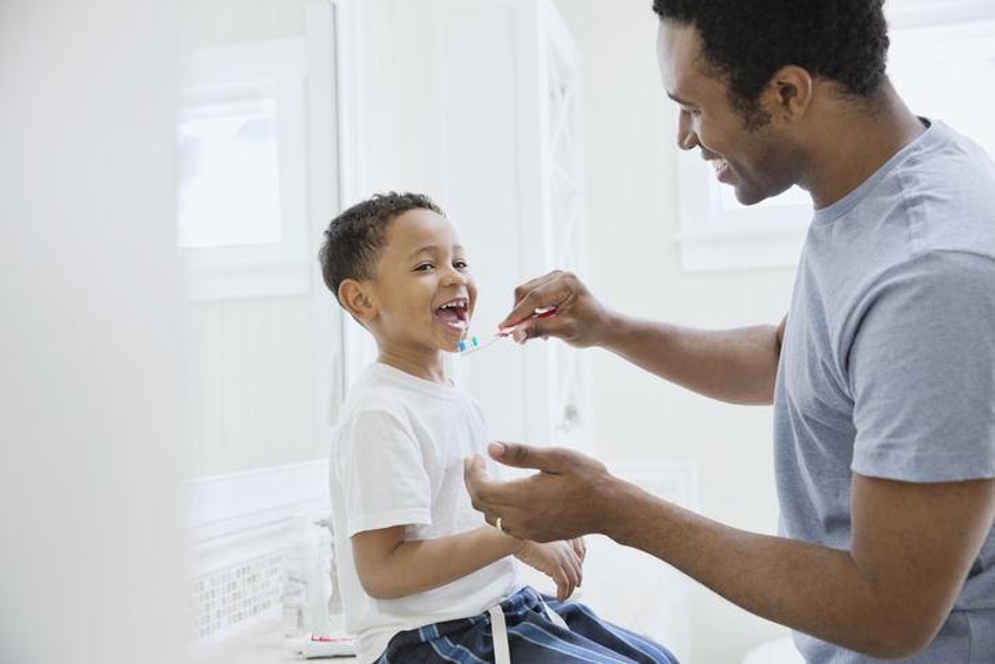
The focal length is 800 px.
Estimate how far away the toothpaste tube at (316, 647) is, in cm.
135.0
